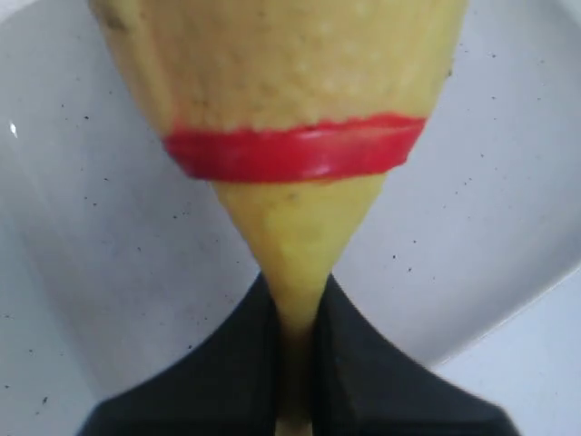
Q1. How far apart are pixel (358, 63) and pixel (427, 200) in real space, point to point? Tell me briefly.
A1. Looks like 13.1 cm.

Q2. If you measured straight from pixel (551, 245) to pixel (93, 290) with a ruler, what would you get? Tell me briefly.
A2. Estimated: 19.2 cm.

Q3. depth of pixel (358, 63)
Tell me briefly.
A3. Pixel (358, 63) sits about 6.8 cm away.

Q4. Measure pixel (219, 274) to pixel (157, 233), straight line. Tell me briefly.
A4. They're about 3.2 cm apart.

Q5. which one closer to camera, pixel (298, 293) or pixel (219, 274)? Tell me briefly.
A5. Going with pixel (298, 293).

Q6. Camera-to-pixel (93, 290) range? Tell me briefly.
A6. Maybe 19.3 cm.

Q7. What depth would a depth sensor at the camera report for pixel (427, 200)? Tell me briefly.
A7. Looks like 18.9 cm.

